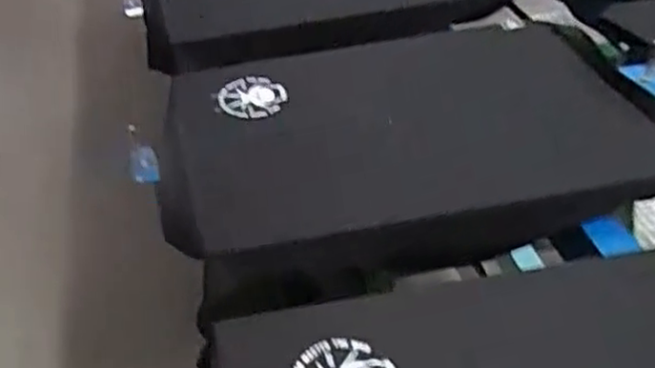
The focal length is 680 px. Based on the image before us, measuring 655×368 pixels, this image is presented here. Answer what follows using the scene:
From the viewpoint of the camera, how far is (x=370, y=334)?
2.327 feet

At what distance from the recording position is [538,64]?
42.46 inches

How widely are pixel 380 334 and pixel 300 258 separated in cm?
17.0

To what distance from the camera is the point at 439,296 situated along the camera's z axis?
0.737m

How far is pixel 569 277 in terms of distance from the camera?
0.749 m

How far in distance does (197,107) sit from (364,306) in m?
0.447

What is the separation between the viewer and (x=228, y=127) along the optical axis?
1.037 m

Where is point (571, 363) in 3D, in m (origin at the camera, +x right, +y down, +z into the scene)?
(0.223, 0.168, 0.704)

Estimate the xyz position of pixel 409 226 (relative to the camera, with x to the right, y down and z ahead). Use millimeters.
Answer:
(91, 49, 839)

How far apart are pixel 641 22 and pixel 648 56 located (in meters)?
0.271

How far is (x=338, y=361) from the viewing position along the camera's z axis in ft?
2.280

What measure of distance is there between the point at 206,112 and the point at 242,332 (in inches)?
16.51

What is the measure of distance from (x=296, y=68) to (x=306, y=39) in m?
0.190

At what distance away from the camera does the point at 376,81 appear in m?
1.052

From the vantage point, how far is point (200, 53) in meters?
1.278

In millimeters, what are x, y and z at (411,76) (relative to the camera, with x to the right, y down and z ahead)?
(119, -161, 1046)

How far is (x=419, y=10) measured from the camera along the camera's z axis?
49.87 inches
